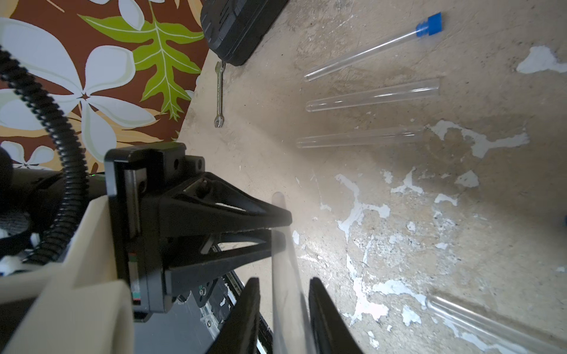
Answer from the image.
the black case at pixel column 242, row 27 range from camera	33.8cm
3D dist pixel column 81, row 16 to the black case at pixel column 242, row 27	32.8cm
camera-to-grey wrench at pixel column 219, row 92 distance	43.8cm
